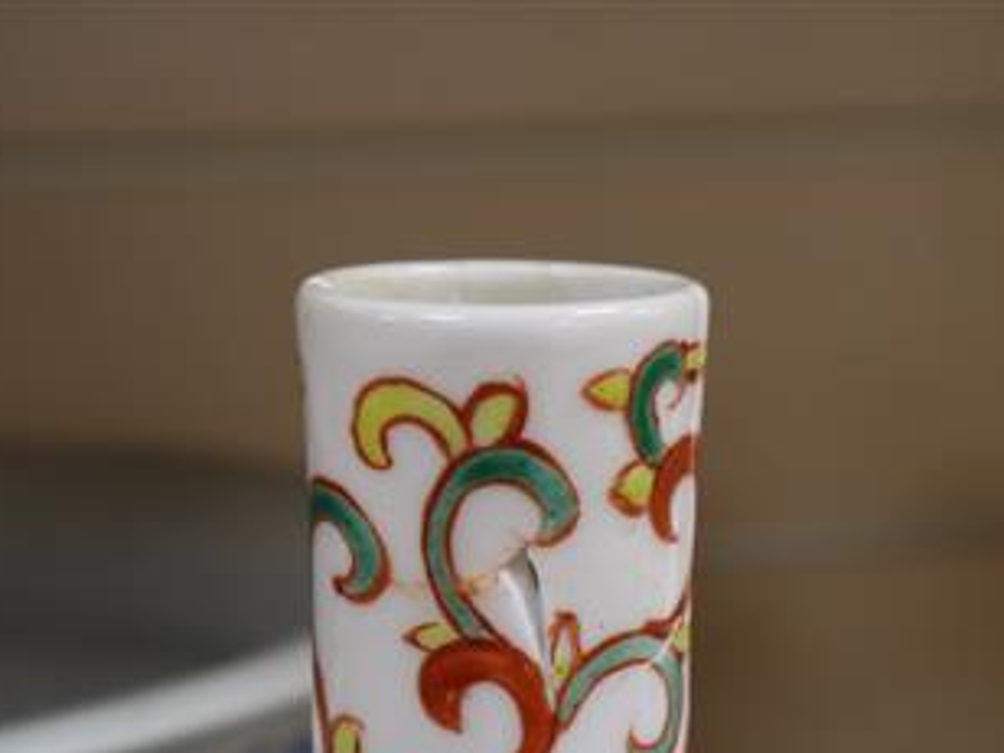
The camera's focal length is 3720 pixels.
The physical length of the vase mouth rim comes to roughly 5.0cm.
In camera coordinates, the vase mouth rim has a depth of 46.6cm.
